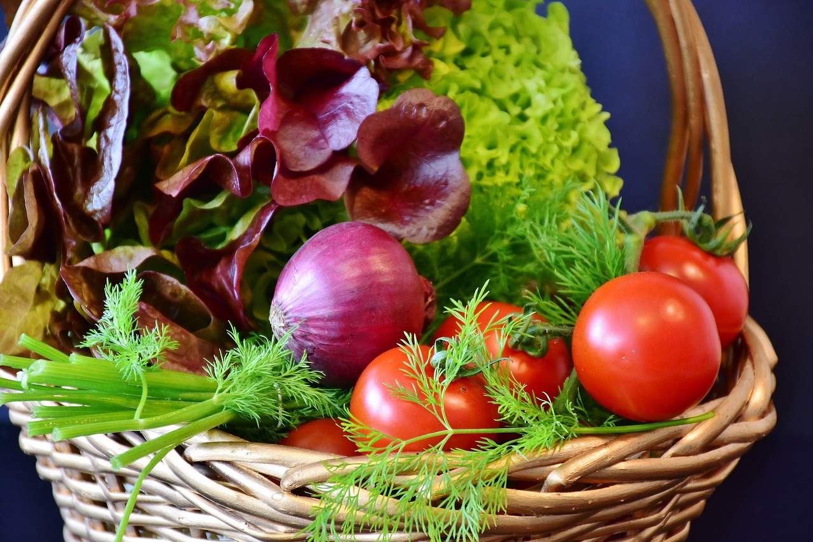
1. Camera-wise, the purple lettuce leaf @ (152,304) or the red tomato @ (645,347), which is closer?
The red tomato
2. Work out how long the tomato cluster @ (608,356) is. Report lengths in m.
About 0.208 m
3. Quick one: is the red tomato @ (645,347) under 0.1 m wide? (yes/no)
Yes
